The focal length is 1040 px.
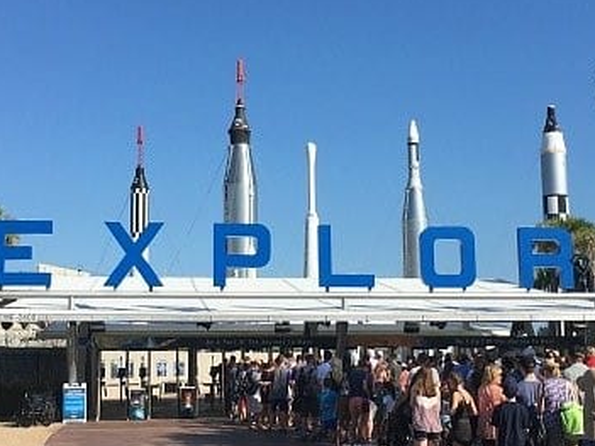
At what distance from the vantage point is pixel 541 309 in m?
27.9

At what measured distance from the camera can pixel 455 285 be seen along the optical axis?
97.6ft

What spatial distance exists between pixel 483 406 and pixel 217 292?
56.3 feet

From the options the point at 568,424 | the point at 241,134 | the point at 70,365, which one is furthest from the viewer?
the point at 241,134

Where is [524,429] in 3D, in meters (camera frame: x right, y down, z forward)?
(2.32, 2.11, 10.55)

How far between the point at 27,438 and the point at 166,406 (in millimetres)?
12409

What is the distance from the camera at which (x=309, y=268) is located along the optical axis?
6951 centimetres

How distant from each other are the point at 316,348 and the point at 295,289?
195 cm

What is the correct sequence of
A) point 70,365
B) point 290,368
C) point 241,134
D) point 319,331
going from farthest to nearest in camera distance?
point 241,134, point 319,331, point 70,365, point 290,368

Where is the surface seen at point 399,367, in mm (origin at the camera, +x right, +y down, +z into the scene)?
(1722, 2439, 17503)

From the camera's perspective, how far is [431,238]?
1168 inches

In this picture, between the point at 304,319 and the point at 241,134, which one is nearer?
the point at 304,319

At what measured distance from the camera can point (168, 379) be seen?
6283 cm

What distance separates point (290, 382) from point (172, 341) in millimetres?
10552

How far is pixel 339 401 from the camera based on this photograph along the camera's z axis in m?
17.3

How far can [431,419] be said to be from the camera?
38.1ft

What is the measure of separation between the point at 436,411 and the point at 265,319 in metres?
14.6

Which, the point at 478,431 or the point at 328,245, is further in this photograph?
the point at 328,245

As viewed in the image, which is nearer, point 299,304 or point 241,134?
point 299,304

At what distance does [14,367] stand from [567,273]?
53.2 feet

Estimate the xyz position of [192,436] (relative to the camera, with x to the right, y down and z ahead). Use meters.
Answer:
(-2.04, 4.16, 20.20)

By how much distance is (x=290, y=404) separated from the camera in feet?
68.8

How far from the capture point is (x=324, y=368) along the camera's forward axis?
18.8 metres
